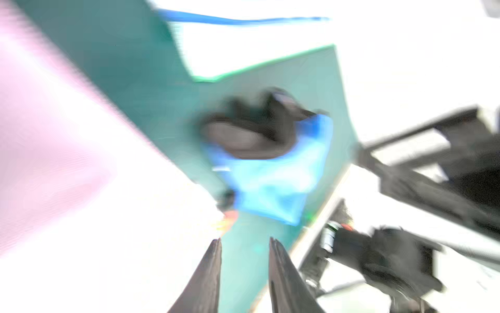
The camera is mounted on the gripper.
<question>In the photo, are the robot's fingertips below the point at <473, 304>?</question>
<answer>no</answer>
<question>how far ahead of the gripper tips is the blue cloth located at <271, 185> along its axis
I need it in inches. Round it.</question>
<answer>around 4 in</answer>
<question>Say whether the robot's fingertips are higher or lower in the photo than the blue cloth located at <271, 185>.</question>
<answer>lower</answer>
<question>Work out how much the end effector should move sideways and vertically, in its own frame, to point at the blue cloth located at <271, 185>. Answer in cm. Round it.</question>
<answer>3 cm to the right; 3 cm down</answer>
